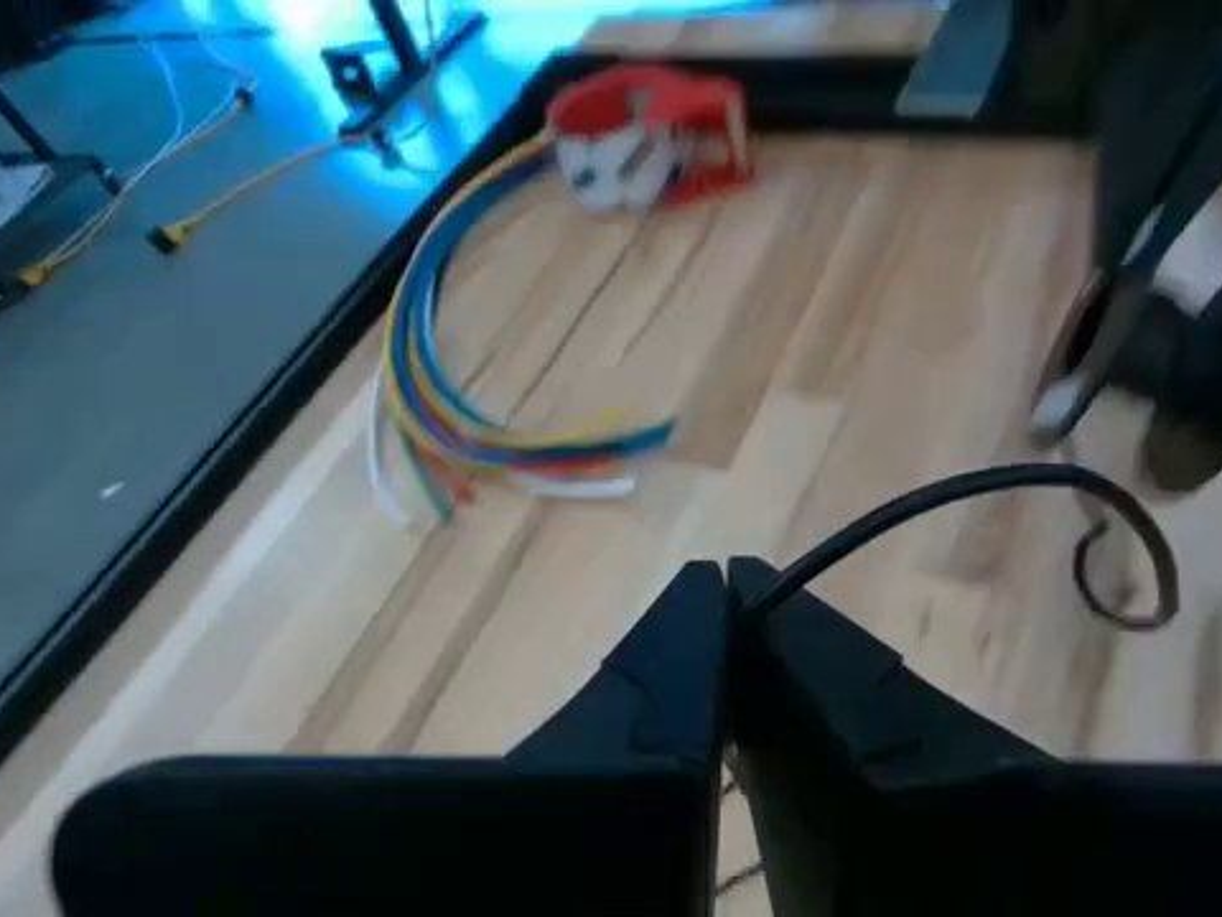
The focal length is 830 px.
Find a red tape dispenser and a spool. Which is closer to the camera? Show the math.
Red tape dispenser: pixel (650, 123), depth ~ 51.2 cm
Spool: pixel (1202, 365), depth ~ 19.4 cm
Comparison: 19.4 < 51.2
Answer: spool
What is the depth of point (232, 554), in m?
0.445
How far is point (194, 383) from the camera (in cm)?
207.8
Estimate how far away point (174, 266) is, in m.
2.514
